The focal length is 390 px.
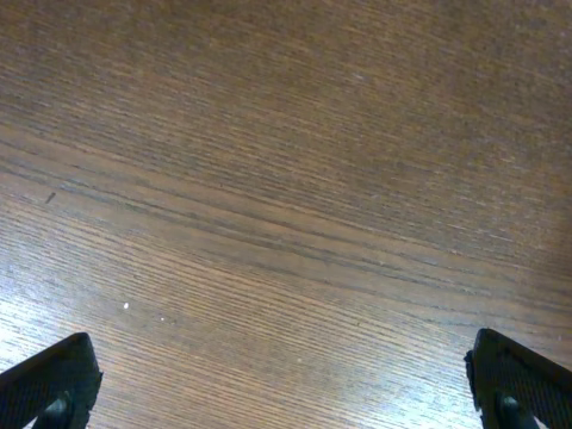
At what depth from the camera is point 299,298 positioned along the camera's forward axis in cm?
17.8

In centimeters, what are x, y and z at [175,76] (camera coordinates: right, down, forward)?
(-4.7, -5.8, 16.4)

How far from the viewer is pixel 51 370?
0.077 meters

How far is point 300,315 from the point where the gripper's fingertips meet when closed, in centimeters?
8.6

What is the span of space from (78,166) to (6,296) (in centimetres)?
7.3

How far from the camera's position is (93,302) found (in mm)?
180

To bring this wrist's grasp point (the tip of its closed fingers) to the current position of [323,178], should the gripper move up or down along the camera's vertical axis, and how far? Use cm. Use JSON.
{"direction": "up", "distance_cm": 5.0}

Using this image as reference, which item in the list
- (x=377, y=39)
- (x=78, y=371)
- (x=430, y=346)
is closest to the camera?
(x=78, y=371)

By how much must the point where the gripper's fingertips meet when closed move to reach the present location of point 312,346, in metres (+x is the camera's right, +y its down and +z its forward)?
(0.013, 0.028, 0.086)

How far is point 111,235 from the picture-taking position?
0.575 feet

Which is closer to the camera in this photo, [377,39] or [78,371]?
[78,371]

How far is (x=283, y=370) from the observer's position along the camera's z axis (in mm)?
184

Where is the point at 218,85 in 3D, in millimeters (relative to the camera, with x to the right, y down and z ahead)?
(-29, -55, 164)

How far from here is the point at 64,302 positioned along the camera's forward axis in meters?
0.181

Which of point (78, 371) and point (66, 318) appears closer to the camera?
point (78, 371)

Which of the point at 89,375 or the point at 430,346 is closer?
the point at 89,375

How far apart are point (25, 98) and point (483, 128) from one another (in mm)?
198

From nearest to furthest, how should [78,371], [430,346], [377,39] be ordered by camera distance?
[78,371] → [377,39] → [430,346]

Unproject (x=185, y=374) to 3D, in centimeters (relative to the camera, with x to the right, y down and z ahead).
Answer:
(-4.8, 7.7, 18.5)

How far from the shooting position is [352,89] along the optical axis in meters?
0.163

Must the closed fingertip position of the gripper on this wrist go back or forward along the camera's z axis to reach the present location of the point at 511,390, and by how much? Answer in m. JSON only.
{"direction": "back", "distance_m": 0.017}

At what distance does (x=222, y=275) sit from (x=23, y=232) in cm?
9.3

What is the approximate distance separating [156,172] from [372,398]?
0.480 ft

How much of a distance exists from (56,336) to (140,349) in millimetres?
40

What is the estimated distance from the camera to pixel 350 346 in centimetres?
18.1

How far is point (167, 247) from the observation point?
6.92 inches

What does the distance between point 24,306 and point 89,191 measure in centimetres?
6.6
